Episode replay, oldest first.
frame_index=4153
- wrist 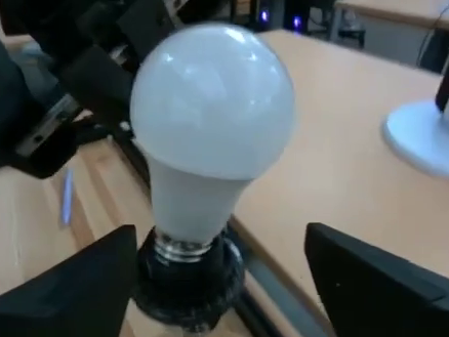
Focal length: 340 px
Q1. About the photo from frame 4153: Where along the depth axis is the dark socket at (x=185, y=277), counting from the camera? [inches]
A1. 6.6

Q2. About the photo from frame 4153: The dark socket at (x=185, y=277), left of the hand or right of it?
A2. left

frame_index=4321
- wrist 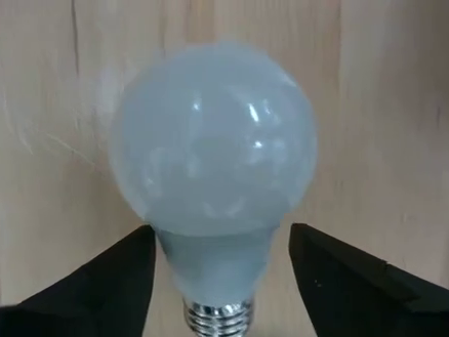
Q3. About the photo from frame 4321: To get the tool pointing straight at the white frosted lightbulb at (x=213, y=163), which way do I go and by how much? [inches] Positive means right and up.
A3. (-0.3, 1.1)

